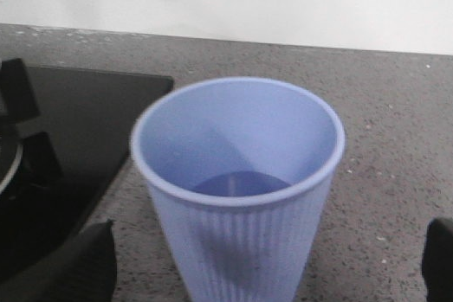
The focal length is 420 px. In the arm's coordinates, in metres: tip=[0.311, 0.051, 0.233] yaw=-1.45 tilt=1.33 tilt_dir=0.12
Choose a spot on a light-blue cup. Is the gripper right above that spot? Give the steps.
Light-blue cup: pixel (236, 156)
Spot straight below the gripper: below the image
Offset right in the image ≈ -0.020 m
Offset up in the image ≈ 0.092 m
Image right, in the arm's axes = (cos(yaw), sin(yaw)) = (cos(-1.45), sin(-1.45)) = (0.121, -0.993)
Image up, in the arm's axes = (-sin(yaw), cos(yaw)) = (0.993, 0.121)
Move = offset right × image right + offset up × image up = -0.020 × (0.121, -0.993) + 0.092 × (0.993, 0.121) = (0.089, 0.031) m
New position = tip + move = (0.311, 0.051) + (0.089, 0.031) = (0.400, 0.082) m
Distance to move = √(0.089² + 0.031²) = 0.094 m
Lined up (within 0.02 m)? 0.094 ≥ 0.02, so no
